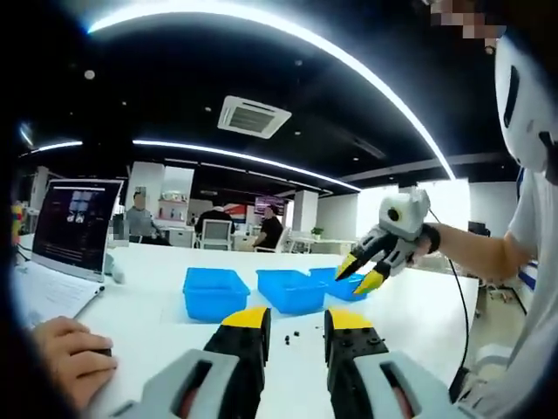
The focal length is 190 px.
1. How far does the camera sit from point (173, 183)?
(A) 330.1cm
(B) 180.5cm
(A)
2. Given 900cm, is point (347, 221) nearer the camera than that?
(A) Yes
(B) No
(A)
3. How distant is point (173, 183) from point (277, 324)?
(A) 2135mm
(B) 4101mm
(B)
